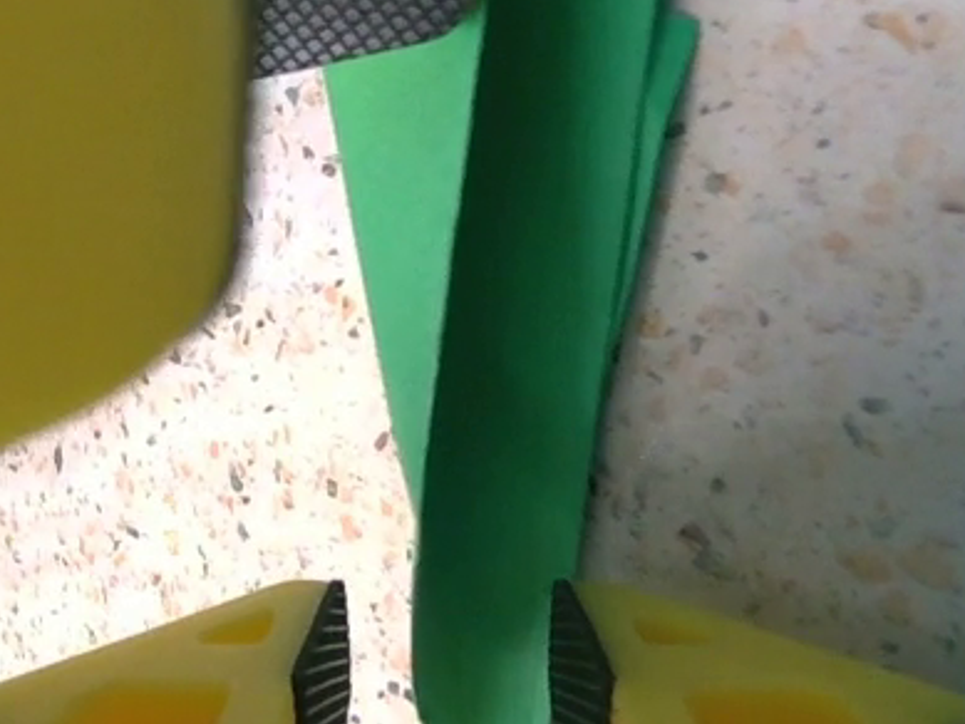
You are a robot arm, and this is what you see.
Where does the green sheet at (499,145) sit laterally compared with the fingertips? Answer in cm. Answer in a sentence.
For the fingers to line up with the green sheet at (499,145), the hand should shift 0.5 centimeters right.
Robot, how far forward along the approach axis is the green sheet at (499,145) from your fingertips? Answer in cm. Answer in a sentence.
Along where the gripper points, the separation between its tips and the green sheet at (499,145) is 2.8 centimeters.
wrist view, how much up or down to line the jaws with the green sheet at (499,145)? Answer in cm. Answer in a sentence.
In the wrist view, the vertical jog that puts the tool tip in line with the green sheet at (499,145) is 3.9 centimeters up.
